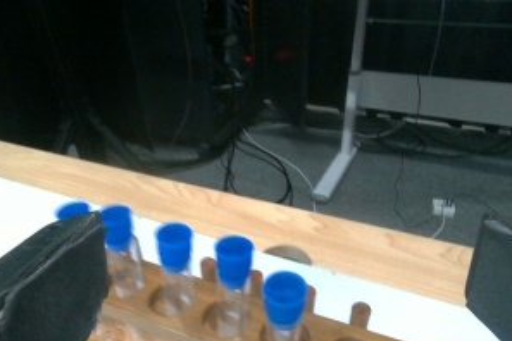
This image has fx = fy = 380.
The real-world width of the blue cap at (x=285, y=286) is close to 1.4 cm.
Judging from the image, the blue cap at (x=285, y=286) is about 2.0 cm long.
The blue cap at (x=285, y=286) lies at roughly 13.9 cm from the camera.
